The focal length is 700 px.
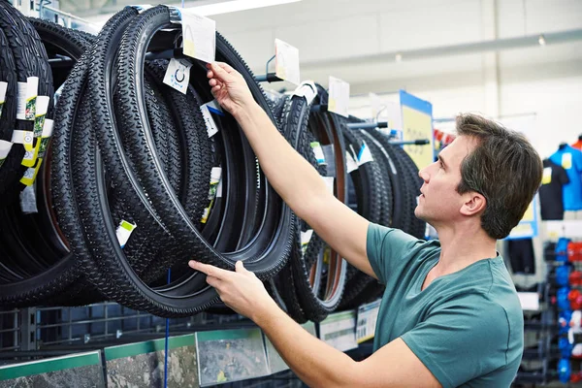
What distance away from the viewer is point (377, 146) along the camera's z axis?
3635 millimetres

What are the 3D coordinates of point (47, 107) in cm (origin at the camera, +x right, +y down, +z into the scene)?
(-60, -21, 171)

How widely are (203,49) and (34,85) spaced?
0.46m

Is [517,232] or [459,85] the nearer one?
[517,232]

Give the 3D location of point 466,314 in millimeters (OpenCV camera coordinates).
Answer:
(374, 258, 1486)

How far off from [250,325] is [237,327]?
0.27 feet

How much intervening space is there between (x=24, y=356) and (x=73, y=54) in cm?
85

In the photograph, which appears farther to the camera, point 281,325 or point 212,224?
point 212,224

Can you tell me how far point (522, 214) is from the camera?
1718mm

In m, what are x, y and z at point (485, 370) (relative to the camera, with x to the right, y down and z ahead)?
(0.42, 0.38, 1.51)

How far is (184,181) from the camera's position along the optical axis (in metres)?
1.95

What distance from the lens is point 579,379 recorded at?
815cm

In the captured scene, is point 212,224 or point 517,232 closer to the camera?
point 212,224

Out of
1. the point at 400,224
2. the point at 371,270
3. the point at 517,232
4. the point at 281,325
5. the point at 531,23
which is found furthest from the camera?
the point at 531,23

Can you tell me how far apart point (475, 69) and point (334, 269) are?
7.81 meters

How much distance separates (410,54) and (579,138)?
2464 mm

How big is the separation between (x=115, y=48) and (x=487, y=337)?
1102 millimetres

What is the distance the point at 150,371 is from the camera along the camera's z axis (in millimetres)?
1955

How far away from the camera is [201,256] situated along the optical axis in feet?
5.42

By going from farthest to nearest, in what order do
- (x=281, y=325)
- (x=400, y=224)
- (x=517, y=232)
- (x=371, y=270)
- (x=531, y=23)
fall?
(x=531, y=23)
(x=517, y=232)
(x=400, y=224)
(x=371, y=270)
(x=281, y=325)

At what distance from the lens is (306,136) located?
97.7 inches

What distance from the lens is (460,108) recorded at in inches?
400

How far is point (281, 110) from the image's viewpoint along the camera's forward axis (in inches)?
99.7
